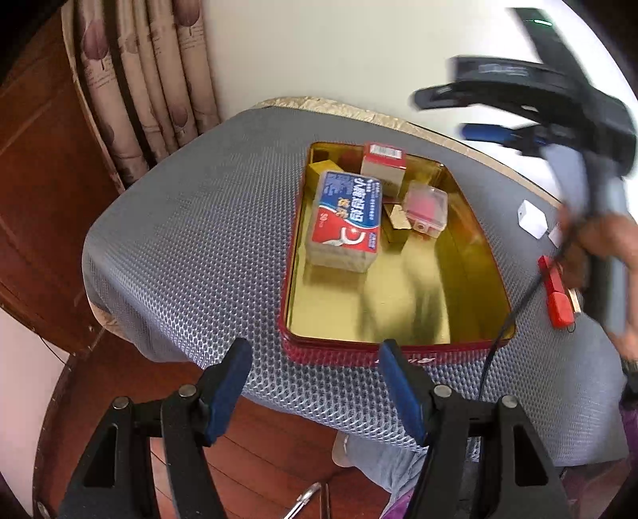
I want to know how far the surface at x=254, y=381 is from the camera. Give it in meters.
Approximately 0.177 m

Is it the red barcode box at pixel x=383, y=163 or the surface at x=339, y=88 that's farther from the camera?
The surface at x=339, y=88

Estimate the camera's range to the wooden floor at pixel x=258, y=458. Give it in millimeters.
Approximately 582 mm

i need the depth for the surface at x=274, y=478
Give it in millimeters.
Approximately 553 mm

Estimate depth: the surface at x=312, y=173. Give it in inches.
Approximately 10.2 in

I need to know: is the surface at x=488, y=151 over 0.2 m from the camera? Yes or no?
Yes

